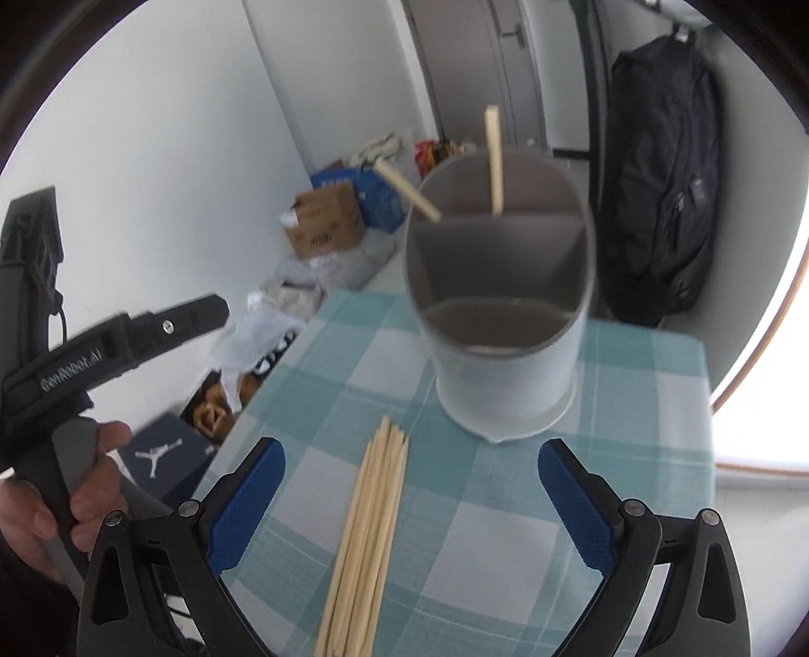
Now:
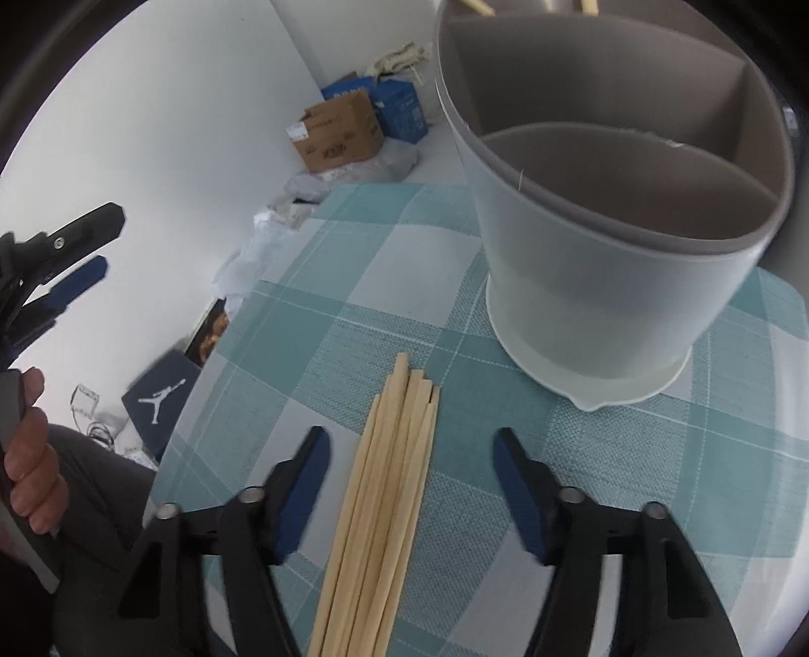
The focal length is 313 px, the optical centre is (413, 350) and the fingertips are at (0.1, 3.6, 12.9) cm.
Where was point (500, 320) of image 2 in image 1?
[444, 395]
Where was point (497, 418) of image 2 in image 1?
[444, 451]
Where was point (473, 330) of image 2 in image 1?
[429, 401]
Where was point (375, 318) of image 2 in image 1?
[367, 393]
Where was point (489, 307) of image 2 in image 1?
[438, 387]
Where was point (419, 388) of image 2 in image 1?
[396, 436]
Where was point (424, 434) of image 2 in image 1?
[400, 463]
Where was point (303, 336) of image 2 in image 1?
[316, 405]
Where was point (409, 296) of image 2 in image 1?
[388, 379]
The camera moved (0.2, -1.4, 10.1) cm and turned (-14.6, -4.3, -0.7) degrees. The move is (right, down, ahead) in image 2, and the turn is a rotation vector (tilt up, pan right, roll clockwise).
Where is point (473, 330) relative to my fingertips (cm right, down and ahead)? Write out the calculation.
In image 1: (429, 401)
Lens distortion: small
Without the rotation = (429, 401) rotated by (14.6, 4.3, 0.7) degrees = (452, 321)
Shift in x = 452 - 473 = -21 px
Pixels from centre = 452 - 413 = 39 px
Depth = (focal length * move right - pixels from centre * move ahead) / shift = (313 * 0.2 - 39 * 10.1) / (-21) = (62.6 - 393.9) / (-21) = -331.3 / (-21) = 15.8 cm
Right of the camera = (x - centre x) * depth / focal length = (473 - 413) * 15.8 / 313 = 3.0 cm
Down from the camera = (y - centre y) * depth / focal length = (330 - 350) * 15.8 / 313 = -1.0 cm
Offset = (right, down, depth) - fingertips = (3.0, -1.0, 15.8) - (0.1, 3.6, 12.9) = (2.9, -4.6, 2.9) cm
Between the fingers? no
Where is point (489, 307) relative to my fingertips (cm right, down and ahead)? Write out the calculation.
In image 1: (438, 387)
Lens distortion: small
Without the rotation = (438, 387) rotated by (14.6, 4.3, 0.7) degrees = (462, 307)
Shift in x = 462 - 489 = -27 px
Pixels from centre = 462 - 413 = 49 px
Depth = (focal length * move right - pixels from centre * move ahead) / shift = (313 * 0.2 - 49 * 10.1) / (-27) = (62.6 - 494.9) / (-27) = -432.3 / (-27) = 16.0 cm
Right of the camera: about 4.0 cm
Down from the camera: about -2.3 cm
Offset = (right, down, depth) - fingertips = (4.0, -2.3, 16.0) - (0.1, 3.6, 12.9) = (3.9, -5.9, 3.1) cm
Between the fingers? no
